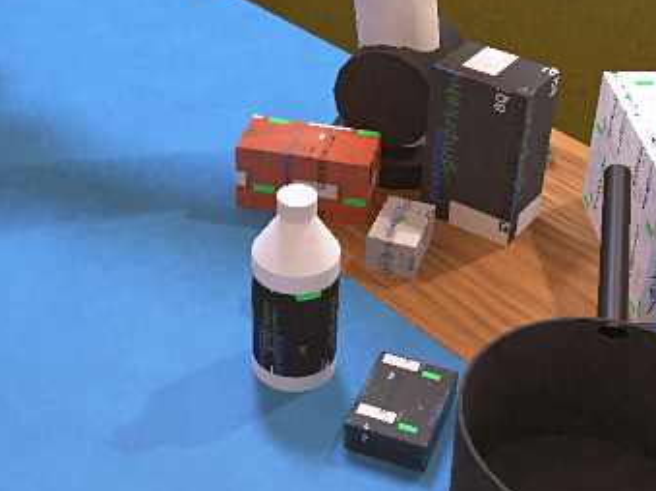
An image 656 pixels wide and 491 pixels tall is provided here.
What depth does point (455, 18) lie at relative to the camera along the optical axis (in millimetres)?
1642

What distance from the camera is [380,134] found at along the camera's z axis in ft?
3.57

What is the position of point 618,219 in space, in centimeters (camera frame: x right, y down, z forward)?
(22.4, -2.1, 87.2)

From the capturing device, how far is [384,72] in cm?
107.2

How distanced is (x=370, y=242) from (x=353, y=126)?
161 millimetres

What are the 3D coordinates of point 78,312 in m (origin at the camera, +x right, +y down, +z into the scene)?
(-0.215, 0.057, 0.968)

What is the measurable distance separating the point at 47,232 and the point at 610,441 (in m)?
0.54

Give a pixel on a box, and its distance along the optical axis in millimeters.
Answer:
[312,163], 1054 millimeters

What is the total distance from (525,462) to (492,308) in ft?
0.60

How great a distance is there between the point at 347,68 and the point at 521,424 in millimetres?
405

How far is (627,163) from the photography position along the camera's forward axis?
98.7 centimetres

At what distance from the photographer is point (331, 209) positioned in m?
1.08

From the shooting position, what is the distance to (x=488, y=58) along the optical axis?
1025mm

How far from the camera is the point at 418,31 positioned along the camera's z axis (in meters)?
1.07

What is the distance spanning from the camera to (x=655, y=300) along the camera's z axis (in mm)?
965
